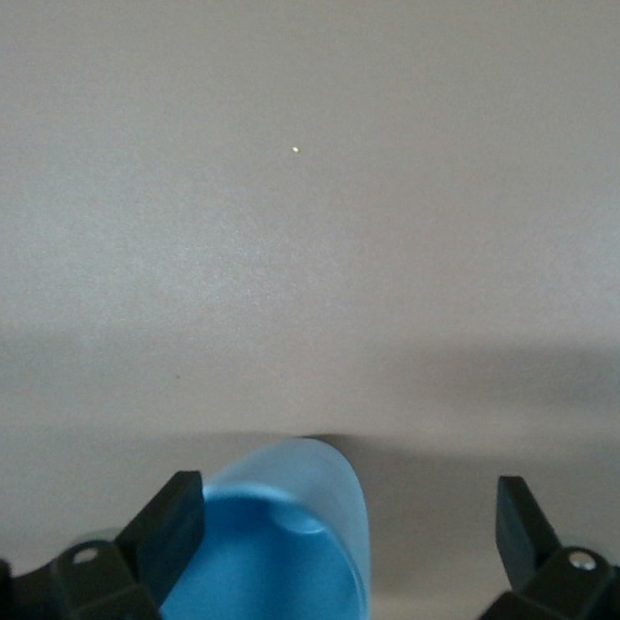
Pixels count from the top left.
For the TCP to aim directly at the light-blue cup at (274, 535), the required in-plane correction is 0.044 meters left and 0.054 meters down.
The distance between the camera and the light-blue cup at (274, 535) comes out to 0.248 meters.
